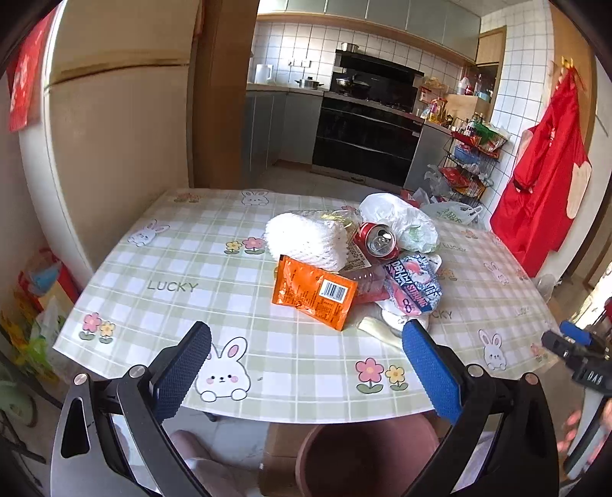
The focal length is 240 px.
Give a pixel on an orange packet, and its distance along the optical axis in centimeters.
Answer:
(314, 293), 33.6 centimeters

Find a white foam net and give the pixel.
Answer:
(306, 241)

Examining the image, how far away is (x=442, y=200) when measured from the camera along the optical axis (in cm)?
148.8

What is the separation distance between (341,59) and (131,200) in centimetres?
234.5

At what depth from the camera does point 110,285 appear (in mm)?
315

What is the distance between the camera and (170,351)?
3.18 inches

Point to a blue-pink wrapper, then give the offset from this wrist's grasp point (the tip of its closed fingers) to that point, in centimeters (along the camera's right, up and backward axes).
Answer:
(411, 285), offset (17.5, -1.6, -22.4)

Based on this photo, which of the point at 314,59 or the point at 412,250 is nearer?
the point at 412,250

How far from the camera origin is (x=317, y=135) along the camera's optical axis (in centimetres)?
192.1

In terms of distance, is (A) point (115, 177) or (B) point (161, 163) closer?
(A) point (115, 177)

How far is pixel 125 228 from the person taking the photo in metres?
0.478

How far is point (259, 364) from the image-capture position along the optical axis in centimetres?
27.5

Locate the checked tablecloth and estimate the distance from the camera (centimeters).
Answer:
(172,268), 37.6 centimeters

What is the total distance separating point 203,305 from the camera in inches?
13.01

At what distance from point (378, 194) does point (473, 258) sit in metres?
0.401

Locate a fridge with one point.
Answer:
(115, 134)

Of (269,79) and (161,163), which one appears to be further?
(269,79)

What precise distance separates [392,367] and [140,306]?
39.4 centimetres

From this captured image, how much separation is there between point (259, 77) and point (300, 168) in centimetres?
114.6

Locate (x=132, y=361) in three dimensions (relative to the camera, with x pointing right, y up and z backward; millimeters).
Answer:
(-233, -145, -232)

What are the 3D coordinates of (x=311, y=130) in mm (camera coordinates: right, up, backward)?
(59, 1104, -1897)

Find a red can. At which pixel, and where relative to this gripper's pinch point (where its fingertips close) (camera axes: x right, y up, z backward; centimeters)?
(377, 239), offset (11.9, 5.9, -24.0)

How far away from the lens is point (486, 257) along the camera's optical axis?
57.8cm
